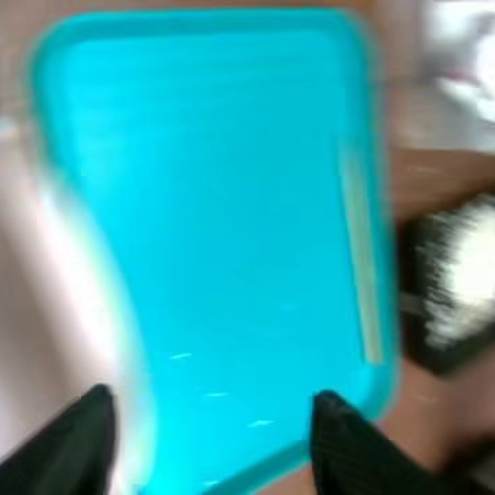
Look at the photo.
> If the gripper moves 0.2 metres in the direction it points, is it still short of the teal tray located at <227, 206>, or not? Yes or no?
yes
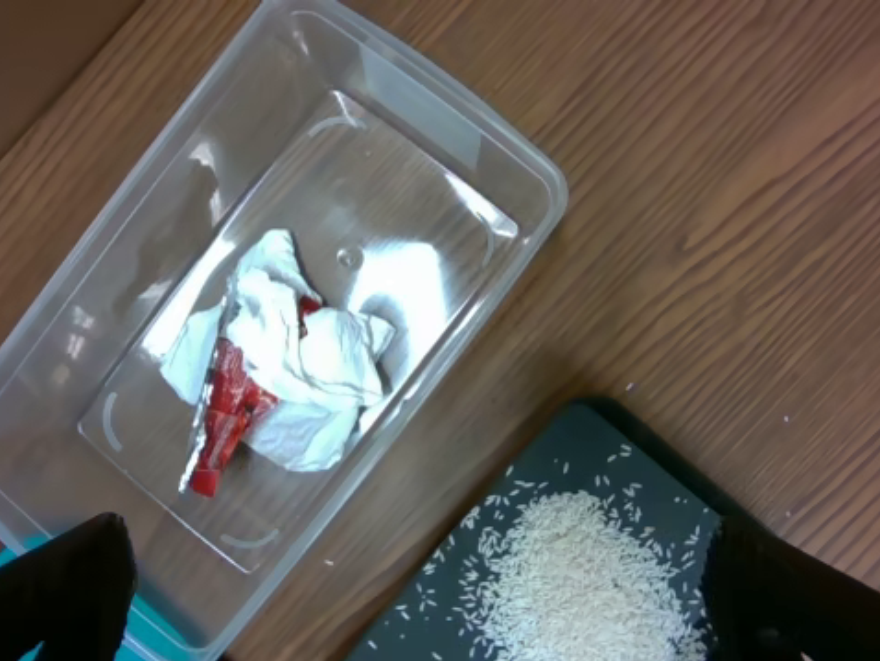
> If the gripper moves 0.13 metres in the direction it points, is it still short of the red wrapper located at <225, 405>, or not? Yes or no?
yes
